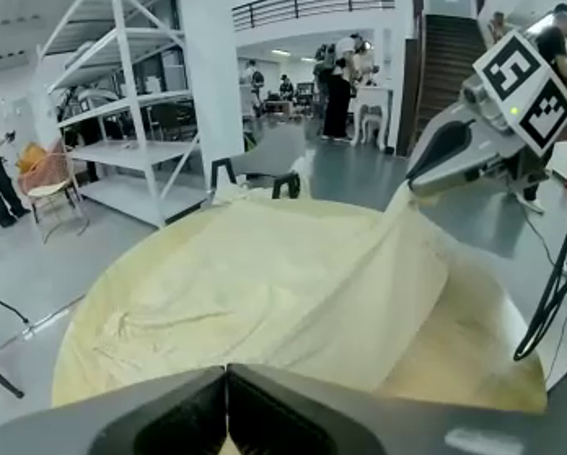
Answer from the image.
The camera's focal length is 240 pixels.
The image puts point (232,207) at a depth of 0.475 meters.
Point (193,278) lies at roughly 0.290 meters from the camera.
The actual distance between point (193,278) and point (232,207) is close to 0.212 meters.
